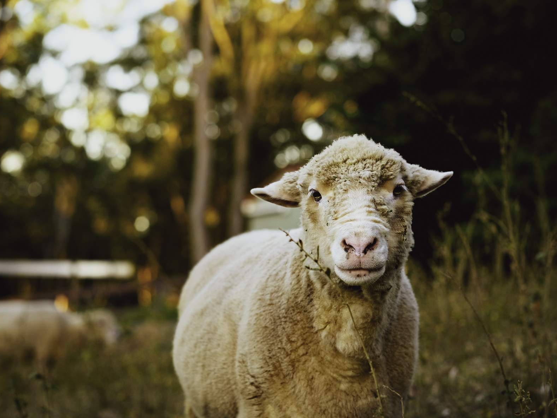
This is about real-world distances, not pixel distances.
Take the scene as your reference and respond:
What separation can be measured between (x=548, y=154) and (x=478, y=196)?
4.85 feet

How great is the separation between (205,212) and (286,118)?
760 centimetres

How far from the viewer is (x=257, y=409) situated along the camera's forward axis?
7.74 feet

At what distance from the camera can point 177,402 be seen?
16.0 feet

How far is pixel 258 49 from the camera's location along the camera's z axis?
1620 cm

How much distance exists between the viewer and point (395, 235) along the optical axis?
2.22m

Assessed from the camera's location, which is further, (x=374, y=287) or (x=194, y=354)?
(x=194, y=354)

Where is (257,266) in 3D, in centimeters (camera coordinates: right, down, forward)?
(-14, 37, 297)

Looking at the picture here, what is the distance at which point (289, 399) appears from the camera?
90.6 inches

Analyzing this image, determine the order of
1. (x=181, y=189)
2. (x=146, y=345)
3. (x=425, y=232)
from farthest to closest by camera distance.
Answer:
(x=181, y=189)
(x=146, y=345)
(x=425, y=232)

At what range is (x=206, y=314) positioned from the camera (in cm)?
304

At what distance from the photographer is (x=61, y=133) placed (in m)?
29.4

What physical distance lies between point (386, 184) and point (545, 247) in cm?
225

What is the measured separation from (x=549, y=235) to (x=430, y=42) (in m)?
5.05

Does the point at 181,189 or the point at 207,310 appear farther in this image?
the point at 181,189

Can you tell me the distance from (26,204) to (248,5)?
25.3 meters

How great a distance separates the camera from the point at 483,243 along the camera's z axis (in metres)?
6.21

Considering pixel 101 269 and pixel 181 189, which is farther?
pixel 181 189

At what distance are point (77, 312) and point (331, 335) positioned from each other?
6.44 metres

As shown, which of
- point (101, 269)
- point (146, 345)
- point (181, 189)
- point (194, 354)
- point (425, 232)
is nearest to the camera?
point (194, 354)

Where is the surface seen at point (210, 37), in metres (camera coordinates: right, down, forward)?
(-2.13, -5.38, 14.34)

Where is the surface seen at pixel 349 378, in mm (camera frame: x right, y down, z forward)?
(350, 836, 2278)

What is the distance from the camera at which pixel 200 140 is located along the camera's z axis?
1438 centimetres
